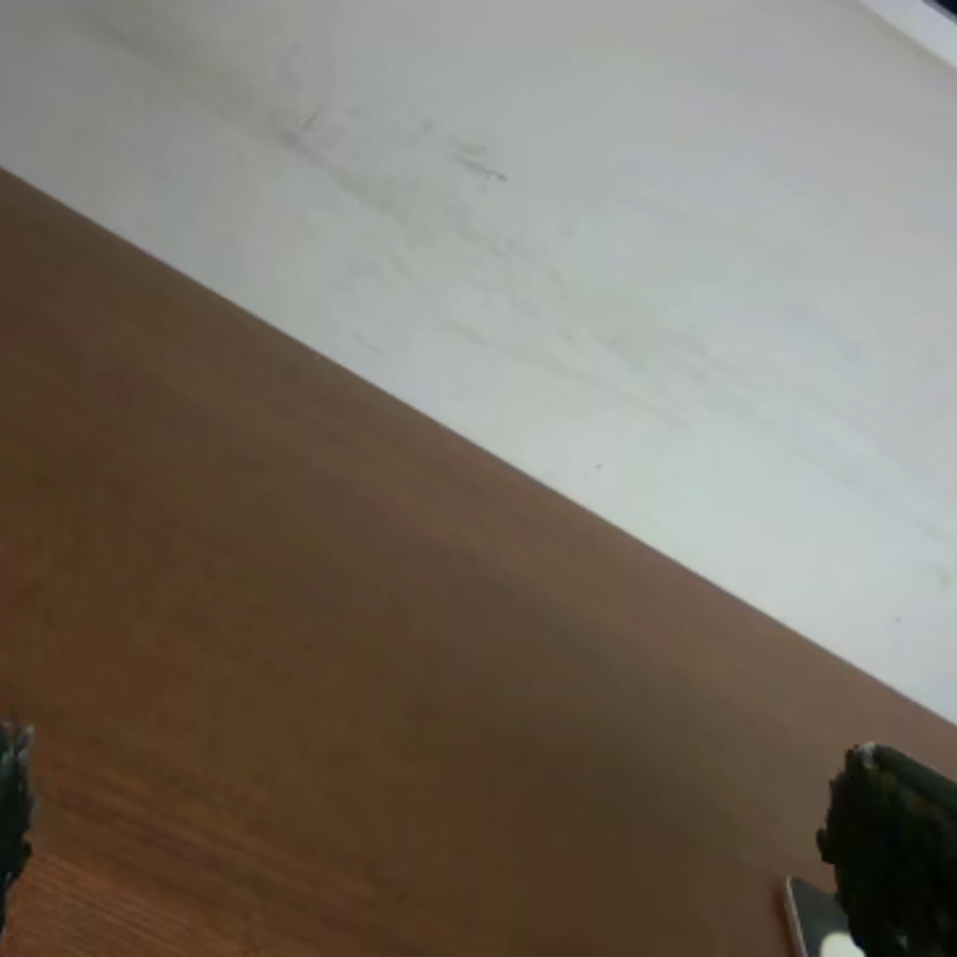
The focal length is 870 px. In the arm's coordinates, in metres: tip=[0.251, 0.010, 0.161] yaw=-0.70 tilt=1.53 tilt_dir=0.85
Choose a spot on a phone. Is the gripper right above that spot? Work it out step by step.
Phone: at (812, 907)
Spot straight below the gripper: below the picture
Error right in the picture ~ 0.296 m
Error up in the picture ~ 0.192 m
Picture right, in the arm's axes = (cos(yaw), sin(yaw)) = (cos(-0.70), sin(-0.70)) = (0.765, -0.644)
Picture up, in the arm's axes = (-sin(yaw), cos(yaw)) = (0.644, 0.765)
Move = error right * picture right + error up * picture up = 0.296 * (0.765, -0.644) + 0.192 * (0.644, 0.765) = (0.350, -0.044) m
Target = tip + move = (0.251, 0.010) + (0.350, -0.044) = (0.601, -0.034) m
Length of the move = sqrt(0.350**2 + (-0.044)**2) = 0.353 m
Lined up (within 0.02 m)? 0.353 >= 0.02, so no
